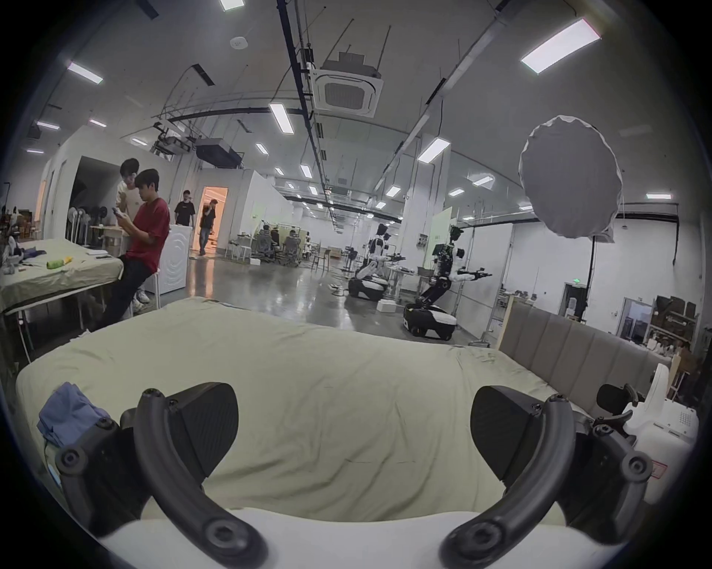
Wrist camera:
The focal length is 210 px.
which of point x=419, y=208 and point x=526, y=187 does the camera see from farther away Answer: Point x=419, y=208 is the more distant one.
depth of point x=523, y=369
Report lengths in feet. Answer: Looks like 3 ft.
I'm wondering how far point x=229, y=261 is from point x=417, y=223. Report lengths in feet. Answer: Close to 19 ft.
